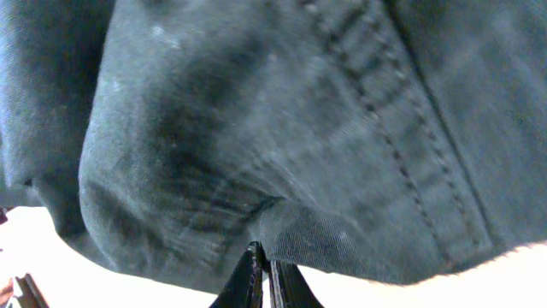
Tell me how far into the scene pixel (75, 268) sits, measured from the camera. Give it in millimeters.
326 millimeters.
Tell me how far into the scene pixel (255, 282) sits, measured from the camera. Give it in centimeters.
6.6 centimeters.
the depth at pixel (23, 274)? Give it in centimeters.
47.8 centimeters.
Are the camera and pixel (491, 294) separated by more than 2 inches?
Yep.
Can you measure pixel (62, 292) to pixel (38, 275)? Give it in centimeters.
10.4 centimeters.
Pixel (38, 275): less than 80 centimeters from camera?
Yep.
